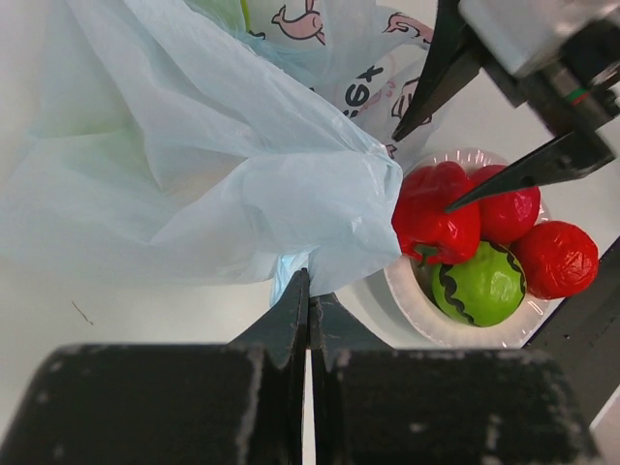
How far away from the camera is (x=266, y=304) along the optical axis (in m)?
0.354

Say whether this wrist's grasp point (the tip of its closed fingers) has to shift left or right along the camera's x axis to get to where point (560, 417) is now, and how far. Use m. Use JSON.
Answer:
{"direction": "right", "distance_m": 0.022}

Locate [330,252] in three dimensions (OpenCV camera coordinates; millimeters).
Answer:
(6, 9, 135)

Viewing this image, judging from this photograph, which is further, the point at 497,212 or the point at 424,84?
the point at 497,212

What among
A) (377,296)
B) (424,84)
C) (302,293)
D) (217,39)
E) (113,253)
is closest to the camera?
(302,293)

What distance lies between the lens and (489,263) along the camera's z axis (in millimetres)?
327

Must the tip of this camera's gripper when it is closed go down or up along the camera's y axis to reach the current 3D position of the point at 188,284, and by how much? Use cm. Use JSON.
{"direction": "down", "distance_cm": 3.3}

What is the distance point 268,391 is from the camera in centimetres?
4.1

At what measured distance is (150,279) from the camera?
1.078ft

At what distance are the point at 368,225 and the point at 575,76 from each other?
0.135 metres

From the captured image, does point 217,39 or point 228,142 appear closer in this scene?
point 217,39

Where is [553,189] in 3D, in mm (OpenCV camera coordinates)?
(297, -47, 466)

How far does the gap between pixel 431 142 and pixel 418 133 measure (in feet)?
0.364

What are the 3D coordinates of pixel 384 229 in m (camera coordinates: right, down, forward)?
(0.024, 0.000, 0.128)

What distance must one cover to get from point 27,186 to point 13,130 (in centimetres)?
5.0

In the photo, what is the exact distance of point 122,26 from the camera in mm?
212

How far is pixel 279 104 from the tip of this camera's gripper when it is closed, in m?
0.075

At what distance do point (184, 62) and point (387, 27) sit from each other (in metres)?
0.192

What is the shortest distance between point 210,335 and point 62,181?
0.602 feet

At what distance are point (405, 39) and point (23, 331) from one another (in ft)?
1.268

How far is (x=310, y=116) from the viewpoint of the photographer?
0.523ft

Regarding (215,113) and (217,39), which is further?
(215,113)

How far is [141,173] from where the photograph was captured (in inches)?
13.22

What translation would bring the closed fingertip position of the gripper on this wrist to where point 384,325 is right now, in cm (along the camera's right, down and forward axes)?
(7.3, 8.1, 23.3)

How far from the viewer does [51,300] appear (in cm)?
30.7

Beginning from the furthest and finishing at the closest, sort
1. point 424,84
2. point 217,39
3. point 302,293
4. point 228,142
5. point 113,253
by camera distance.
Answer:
point 113,253, point 424,84, point 228,142, point 217,39, point 302,293

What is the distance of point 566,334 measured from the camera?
0.438 m
